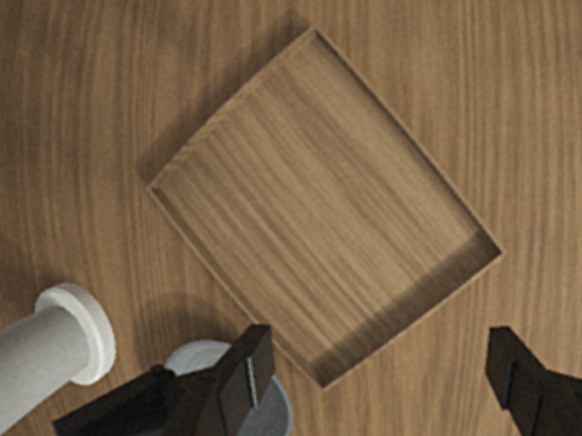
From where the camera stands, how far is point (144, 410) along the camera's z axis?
0.096 metres

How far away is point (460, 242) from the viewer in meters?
0.239

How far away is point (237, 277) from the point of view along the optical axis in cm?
27.9

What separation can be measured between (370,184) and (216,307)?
0.142 meters

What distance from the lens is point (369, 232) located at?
0.829 ft

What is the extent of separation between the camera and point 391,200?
247mm

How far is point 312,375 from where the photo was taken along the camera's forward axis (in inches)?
10.50

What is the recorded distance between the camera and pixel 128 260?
305mm

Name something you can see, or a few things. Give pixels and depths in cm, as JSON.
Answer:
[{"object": "tray", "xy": [323, 212], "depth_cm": 25.9}]

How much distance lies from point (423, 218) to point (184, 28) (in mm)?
217

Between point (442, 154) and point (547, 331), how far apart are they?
147 mm

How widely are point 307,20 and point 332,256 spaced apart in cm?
15.9

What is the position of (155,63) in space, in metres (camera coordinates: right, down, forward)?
(-0.106, -0.114, 0.280)

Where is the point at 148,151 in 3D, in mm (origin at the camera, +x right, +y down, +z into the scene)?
(-108, -49, 289)

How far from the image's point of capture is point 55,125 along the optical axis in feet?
1.021
